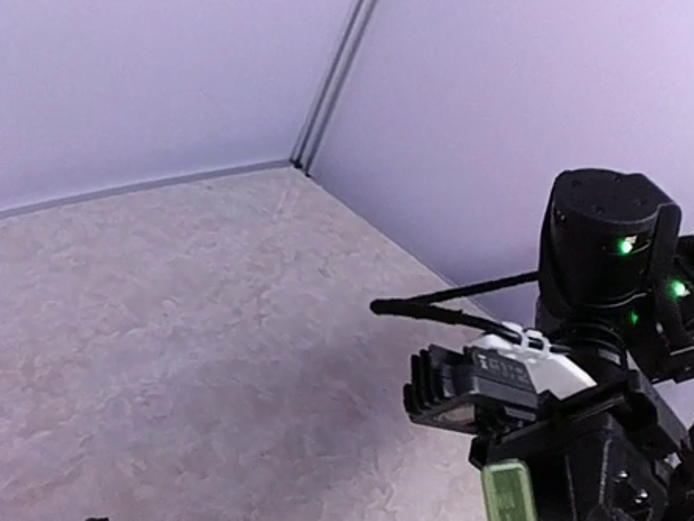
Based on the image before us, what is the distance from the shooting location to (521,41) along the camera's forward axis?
0.726 metres

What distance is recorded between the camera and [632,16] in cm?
62.4

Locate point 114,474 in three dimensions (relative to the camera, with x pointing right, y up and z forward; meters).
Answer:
(-0.173, -0.159, 0.364)

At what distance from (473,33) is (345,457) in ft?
2.053

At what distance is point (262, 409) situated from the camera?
1.565 feet

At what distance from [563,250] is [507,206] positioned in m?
0.558

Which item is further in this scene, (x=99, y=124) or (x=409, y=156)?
(x=409, y=156)

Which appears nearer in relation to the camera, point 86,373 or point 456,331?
point 86,373

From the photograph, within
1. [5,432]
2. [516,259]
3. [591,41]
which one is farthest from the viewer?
[516,259]

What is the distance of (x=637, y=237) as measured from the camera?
0.242 metres

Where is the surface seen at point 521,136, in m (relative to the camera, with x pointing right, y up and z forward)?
(0.254, 0.181, 0.763)

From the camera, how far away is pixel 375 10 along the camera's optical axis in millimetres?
849

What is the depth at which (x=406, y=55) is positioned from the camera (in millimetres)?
841

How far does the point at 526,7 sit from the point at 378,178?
1.228ft

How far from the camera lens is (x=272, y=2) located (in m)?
0.714

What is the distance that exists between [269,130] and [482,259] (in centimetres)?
40.2

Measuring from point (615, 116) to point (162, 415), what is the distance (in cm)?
66.1

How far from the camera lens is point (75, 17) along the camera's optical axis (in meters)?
0.508

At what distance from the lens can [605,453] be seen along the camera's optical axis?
0.197 metres

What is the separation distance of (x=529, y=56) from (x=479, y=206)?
241mm

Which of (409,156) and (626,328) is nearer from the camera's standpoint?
(626,328)

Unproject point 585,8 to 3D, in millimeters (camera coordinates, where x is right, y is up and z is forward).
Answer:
(328, 349, 659)

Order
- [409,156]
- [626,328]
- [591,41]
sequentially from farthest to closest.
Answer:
[409,156], [591,41], [626,328]
